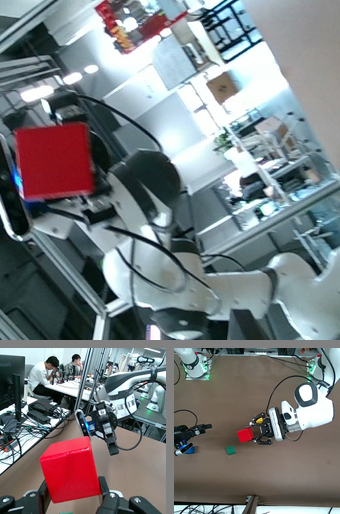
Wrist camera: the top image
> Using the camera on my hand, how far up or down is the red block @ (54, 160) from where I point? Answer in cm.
up 5.0
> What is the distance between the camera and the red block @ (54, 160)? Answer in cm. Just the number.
30.9
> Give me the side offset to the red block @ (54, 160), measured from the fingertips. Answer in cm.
left 5.3
